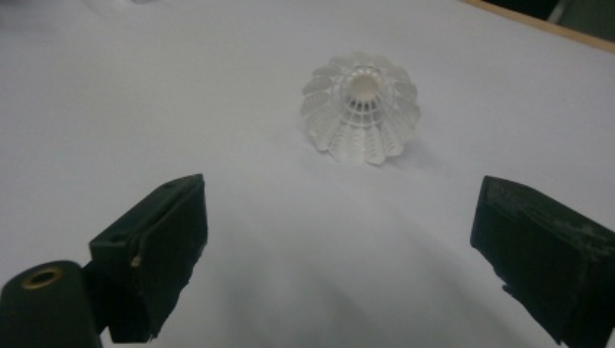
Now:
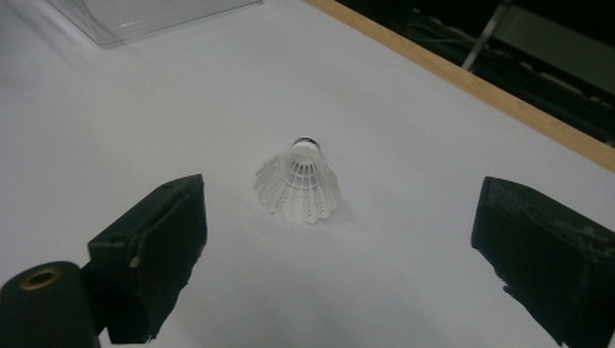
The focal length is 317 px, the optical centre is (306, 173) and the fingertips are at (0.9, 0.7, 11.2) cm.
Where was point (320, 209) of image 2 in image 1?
[389, 146]
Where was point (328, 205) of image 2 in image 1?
[400, 138]
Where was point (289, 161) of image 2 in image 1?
[344, 93]
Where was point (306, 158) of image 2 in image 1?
[366, 92]
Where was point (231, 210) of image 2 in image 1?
[270, 148]
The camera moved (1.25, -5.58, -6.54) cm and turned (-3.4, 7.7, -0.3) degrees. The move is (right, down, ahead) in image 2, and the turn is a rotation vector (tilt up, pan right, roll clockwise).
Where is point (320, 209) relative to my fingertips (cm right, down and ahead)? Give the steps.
In image 1: (389, 146)
Lens distortion: small
Without the rotation = (389, 146) rotated by (3.4, -7.7, 0.3) degrees = (345, 128)
Disparity in y = 128 − 209 = -81 px
Pixels from centre = 128 − 173 = -45 px
Depth = (focal length × move down − pixels from centre × move ahead) / disparity = (317 × (-5.58) − (-45) × (-6.54)) / (-81) = (-1768.86 − 294.3) / (-81) = -2063.16 / (-81) = 25.5 cm
Right of the camera = (x − centre x) × depth / focal length = (320 − 306) × 25.5 / 317 = 1.1 cm
Down from the camera = (y − centre y) × depth / focal length = (209 − 173) × 25.5 / 317 = 2.9 cm
From the fingertips = (right, down, depth) − fingertips = (1.1, 2.9, 25.5) − (0.9, 0.7, 11.2) = (0.2, 2.2, 14.3) cm
Would the fingertips close on that exact spot? no
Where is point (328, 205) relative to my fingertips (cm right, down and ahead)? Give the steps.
In image 1: (400, 138)
Lens distortion: small
Without the rotation = (400, 138) rotated by (3.4, -7.7, 0.3) degrees = (356, 121)
Disparity in y = 121 − 205 = -84 px
Pixels from centre = 121 − 173 = -52 px
Depth = (focal length × move down − pixels from centre × move ahead) / disparity = (317 × (-5.58) − (-52) × (-6.54)) / (-84) = (-1768.86 − 340.08) / (-84) = -2108.94 / (-84) = 25.1 cm
Right of the camera = (x − centre x) × depth / focal length = (328 − 306) × 25.1 / 317 = 1.7 cm
Down from the camera = (y − centre y) × depth / focal length = (205 − 173) × 25.1 / 317 = 2.5 cm
From the fingertips = (right, down, depth) − fingertips = (1.7, 2.5, 25.1) − (0.9, 0.7, 11.2) = (0.8, 1.8, 13.9) cm
Would the fingertips close on that exact spot? no
